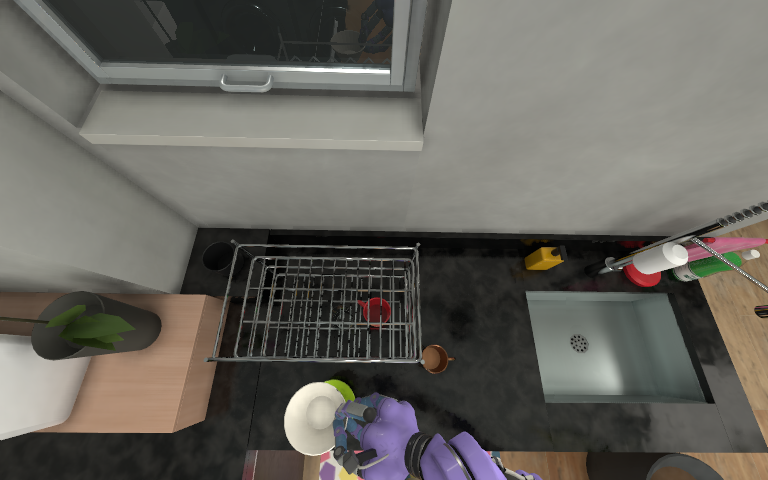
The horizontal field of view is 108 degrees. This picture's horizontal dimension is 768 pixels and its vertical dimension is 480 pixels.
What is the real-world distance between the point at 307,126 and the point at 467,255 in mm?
697

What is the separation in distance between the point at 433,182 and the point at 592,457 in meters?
1.85

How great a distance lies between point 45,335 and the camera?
0.57 m

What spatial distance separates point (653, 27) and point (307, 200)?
0.67 meters

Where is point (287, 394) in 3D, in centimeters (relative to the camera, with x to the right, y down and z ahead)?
(-28.2, 45.1, 81.6)

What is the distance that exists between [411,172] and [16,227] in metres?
0.68

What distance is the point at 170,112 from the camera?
1.685 ft

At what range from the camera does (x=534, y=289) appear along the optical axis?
0.95m

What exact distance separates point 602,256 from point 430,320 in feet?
2.19

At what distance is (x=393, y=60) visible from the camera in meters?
0.46

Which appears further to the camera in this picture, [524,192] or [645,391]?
[645,391]

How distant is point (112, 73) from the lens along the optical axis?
48.1cm

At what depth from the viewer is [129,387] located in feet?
2.28

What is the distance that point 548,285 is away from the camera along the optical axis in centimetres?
95.3

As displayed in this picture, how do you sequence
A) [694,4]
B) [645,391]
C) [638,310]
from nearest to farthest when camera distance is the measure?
[694,4] < [645,391] < [638,310]

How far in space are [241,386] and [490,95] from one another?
3.141 feet

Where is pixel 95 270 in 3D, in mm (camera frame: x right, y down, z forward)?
(-594, 63, 576)

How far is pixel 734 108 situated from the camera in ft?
1.46

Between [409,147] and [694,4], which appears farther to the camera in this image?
[409,147]

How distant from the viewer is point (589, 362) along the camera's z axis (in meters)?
1.03

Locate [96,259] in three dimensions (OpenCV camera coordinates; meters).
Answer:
(-0.594, 0.040, 0.577)

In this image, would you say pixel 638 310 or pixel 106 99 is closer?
pixel 106 99

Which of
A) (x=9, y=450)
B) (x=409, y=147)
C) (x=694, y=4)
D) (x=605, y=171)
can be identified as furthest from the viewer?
(x=9, y=450)
